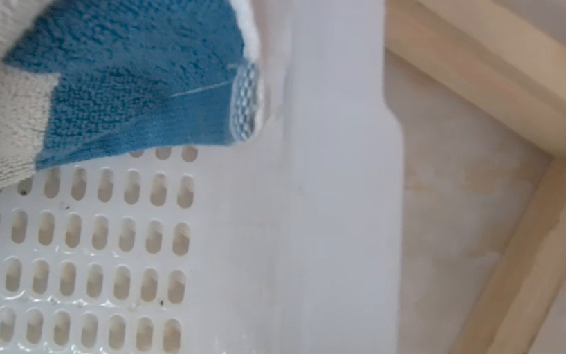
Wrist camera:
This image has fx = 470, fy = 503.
**If you measured straight from point (527,72) to point (42,290) with a ruler, what would you get?**
Around 167 millimetres

**Can you tell how far point (549,178) is from the camera?**
Around 163 millimetres

**From this vantage point, how far off is point (501,18)?**
Around 139 millimetres

**Tell me the distance from the viewpoint to point (104,303).**
Around 154 millimetres

**Check: point (63,269) nearer than 72 millimetres to camera? (yes/no)**
No

**I want to know how far point (527,72) is from the camera.**
Around 140 millimetres

**How far back from the lens is point (42,290)?**
Around 154 millimetres

**Not the pixel distance, the real one: how far is point (549,178) from point (63,269)?**
Around 171 millimetres

